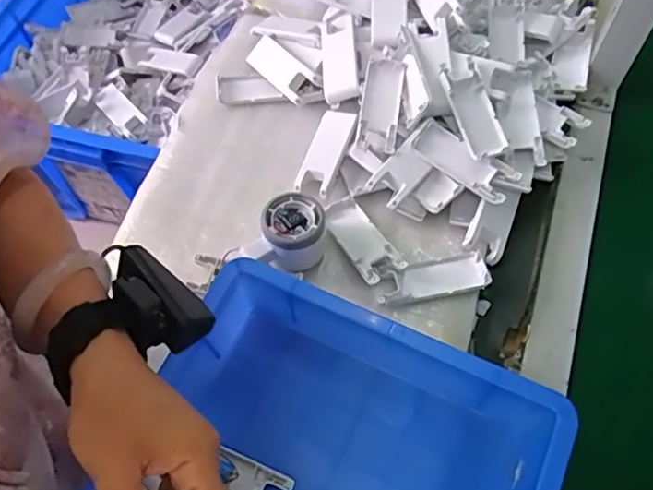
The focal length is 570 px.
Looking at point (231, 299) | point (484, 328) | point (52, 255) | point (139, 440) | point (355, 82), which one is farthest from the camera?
point (355, 82)

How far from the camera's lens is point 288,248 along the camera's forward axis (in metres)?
0.508

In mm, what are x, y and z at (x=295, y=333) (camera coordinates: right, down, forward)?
(-27, 79, 510)

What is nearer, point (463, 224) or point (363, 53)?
point (463, 224)

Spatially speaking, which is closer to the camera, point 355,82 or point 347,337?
point 347,337

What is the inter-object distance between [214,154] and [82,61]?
36.6 centimetres

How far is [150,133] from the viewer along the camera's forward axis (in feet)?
2.597

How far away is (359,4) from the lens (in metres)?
0.635

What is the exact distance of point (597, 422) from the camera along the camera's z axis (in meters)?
0.562

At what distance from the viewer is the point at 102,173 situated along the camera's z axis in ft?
2.452

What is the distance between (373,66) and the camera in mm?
600

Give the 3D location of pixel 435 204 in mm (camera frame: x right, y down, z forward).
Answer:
(105, -39, 552)

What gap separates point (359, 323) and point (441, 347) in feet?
0.210

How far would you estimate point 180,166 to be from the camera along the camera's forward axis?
625 mm

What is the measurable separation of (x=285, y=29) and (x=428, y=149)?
0.237 metres

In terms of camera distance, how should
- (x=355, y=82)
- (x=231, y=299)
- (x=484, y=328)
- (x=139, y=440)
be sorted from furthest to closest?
(x=355, y=82) → (x=484, y=328) → (x=231, y=299) → (x=139, y=440)

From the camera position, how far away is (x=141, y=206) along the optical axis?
0.600m

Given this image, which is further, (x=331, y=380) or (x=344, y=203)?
(x=344, y=203)

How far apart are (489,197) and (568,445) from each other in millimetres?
235

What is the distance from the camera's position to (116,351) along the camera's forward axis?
12.64 inches

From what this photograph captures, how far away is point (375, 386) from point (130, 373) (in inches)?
9.13

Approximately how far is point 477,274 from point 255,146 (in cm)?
27.5

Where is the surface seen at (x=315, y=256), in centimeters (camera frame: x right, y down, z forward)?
(-1.0, 1.0, 53.0)
